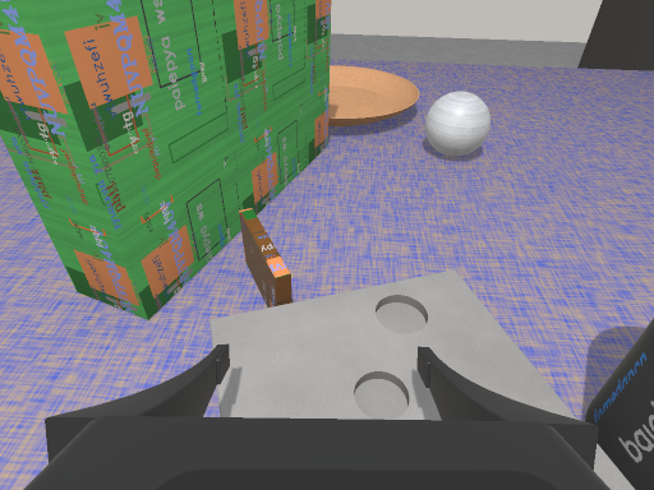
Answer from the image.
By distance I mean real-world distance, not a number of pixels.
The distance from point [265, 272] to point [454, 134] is 0.227 m.
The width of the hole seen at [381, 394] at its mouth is 0.022 m.
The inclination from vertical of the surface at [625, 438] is 0 degrees.
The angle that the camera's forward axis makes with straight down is 52 degrees.
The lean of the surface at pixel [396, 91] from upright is 59 degrees.
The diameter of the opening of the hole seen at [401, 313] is 0.025 m.
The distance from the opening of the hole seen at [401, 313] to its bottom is 0.005 m.
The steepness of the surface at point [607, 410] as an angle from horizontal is 90 degrees.
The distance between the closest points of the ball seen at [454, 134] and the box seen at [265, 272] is 0.200 m.
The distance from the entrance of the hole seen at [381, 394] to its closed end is 0.005 m.
